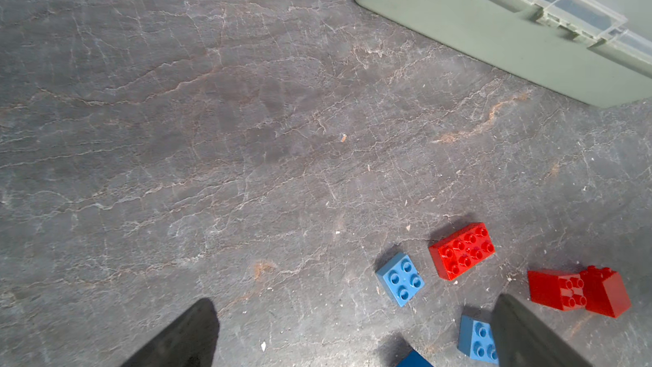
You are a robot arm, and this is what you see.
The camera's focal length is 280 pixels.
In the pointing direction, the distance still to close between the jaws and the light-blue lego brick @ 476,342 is 10 cm.
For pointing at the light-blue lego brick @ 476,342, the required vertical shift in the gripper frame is down.
